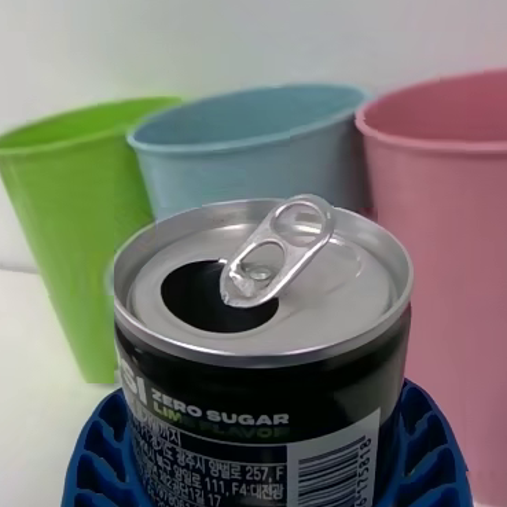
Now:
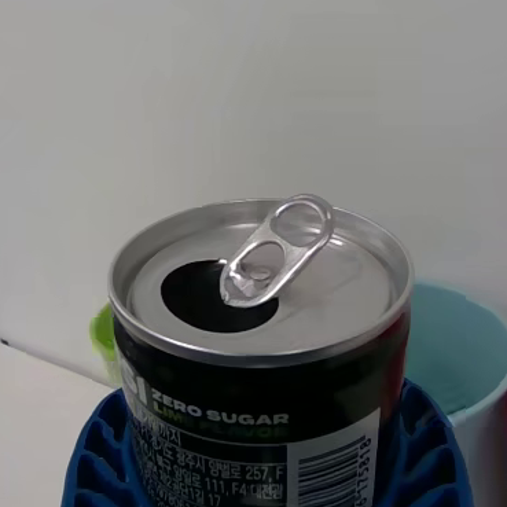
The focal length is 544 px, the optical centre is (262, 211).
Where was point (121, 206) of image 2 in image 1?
[15, 67]
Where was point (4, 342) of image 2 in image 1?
out of view
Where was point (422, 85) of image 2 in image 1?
out of view
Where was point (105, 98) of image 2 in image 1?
out of view
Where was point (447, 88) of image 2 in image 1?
out of view
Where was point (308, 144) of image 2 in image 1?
out of view
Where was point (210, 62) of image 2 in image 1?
out of view
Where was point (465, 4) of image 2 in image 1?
out of view
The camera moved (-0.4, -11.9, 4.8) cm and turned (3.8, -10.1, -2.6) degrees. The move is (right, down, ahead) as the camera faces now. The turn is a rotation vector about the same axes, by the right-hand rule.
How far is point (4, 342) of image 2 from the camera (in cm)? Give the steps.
Match in image 1: out of view, so can't triangulate
Depth ≈ 94.0 cm
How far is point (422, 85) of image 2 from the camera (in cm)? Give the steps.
Match in image 1: out of view, so can't triangulate
Depth ≈ 33.6 cm
